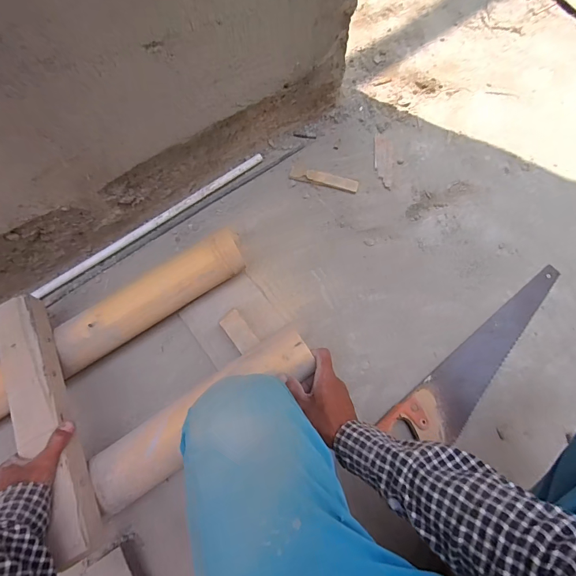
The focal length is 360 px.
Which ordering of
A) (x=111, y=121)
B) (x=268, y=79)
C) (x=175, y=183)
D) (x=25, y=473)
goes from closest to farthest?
1. (x=25, y=473)
2. (x=111, y=121)
3. (x=268, y=79)
4. (x=175, y=183)

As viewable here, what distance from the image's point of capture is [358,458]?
409mm

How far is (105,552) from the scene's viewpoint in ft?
1.916

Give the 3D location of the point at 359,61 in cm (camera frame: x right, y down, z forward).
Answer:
(16.6, -52.7, 84.9)

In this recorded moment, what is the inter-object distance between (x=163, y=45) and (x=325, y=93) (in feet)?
1.270

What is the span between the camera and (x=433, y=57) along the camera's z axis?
2.770ft

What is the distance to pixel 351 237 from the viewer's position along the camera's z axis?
2.394 feet

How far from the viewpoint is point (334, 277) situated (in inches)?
27.88

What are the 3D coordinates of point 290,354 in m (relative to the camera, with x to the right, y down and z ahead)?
(0.003, 0.095, 0.526)

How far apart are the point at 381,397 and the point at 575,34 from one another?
94.5 centimetres

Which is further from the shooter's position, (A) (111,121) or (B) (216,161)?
(B) (216,161)

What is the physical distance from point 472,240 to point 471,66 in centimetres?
43.8

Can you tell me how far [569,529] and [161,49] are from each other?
66.0cm

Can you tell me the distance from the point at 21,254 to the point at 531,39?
1163 millimetres

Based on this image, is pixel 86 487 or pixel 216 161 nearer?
pixel 86 487

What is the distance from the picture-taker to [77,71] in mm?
436

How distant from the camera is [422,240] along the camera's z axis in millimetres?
719

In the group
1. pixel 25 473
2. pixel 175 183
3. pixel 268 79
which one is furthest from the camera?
pixel 175 183

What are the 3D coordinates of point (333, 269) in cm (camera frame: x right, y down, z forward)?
(8.8, -3.5, 71.2)

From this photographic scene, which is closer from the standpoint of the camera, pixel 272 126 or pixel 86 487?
pixel 86 487

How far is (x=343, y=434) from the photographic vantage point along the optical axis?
0.429m

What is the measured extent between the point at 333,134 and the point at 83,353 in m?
0.651

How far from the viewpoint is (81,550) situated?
0.426 m
